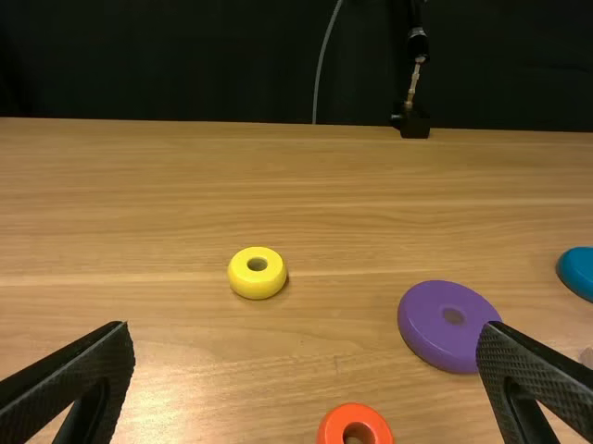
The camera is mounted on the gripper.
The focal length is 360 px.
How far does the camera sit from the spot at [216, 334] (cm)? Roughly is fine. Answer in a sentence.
The distance between the lens and the spot at [216, 334] is 26 cm.
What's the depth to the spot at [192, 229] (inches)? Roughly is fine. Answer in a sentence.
The spot at [192, 229] sits 14 in from the camera.
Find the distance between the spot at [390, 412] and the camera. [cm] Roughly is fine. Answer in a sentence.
The depth of the spot at [390, 412] is 22 cm.
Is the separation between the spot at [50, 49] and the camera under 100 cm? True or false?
true
